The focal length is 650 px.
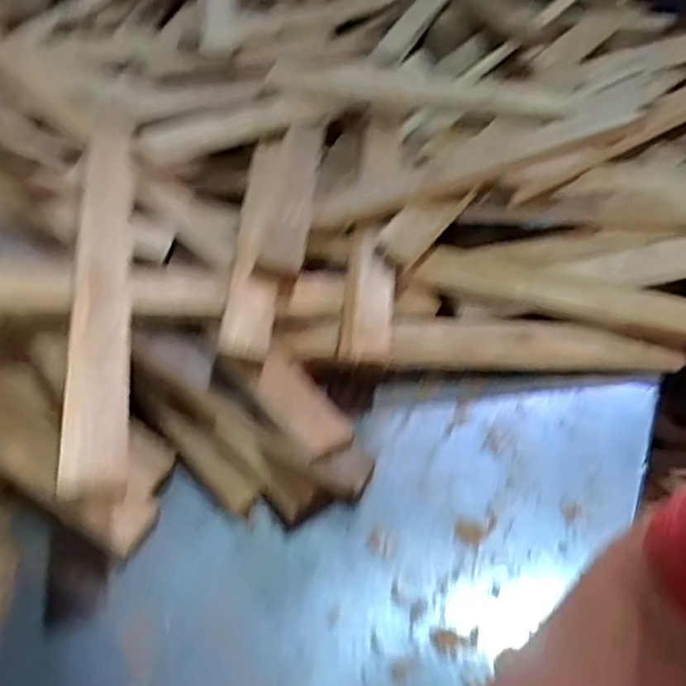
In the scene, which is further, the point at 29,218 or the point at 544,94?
the point at 544,94

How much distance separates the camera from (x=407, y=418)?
0.702m

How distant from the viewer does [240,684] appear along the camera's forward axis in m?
0.551

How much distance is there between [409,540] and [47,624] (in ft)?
1.087

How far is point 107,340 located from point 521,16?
1.227 m

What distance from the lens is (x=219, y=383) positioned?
64.8 cm

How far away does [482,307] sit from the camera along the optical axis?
791 mm

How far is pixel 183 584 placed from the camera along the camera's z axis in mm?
595

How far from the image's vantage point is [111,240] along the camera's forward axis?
679 mm

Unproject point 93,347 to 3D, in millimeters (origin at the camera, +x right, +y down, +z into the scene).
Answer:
(-218, 4, 565)

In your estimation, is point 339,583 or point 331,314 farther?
point 331,314

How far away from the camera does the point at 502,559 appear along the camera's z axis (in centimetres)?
61.4

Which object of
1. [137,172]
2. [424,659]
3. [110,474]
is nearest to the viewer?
[110,474]

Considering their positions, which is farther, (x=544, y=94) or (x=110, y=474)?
(x=544, y=94)

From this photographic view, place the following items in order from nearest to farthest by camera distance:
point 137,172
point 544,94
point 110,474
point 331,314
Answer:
1. point 110,474
2. point 331,314
3. point 137,172
4. point 544,94

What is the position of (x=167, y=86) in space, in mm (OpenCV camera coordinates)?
(-267, -390, 982)

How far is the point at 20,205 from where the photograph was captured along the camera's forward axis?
27.34 inches

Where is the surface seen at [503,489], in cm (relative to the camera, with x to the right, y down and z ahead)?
(16.3, 14.8, 65.4)

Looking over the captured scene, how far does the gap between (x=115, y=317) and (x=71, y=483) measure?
0.175 metres

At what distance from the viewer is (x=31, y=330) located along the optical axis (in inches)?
25.49

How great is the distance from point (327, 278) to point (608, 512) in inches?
15.65

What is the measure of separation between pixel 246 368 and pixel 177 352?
0.242 ft

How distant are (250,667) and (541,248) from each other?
588 millimetres
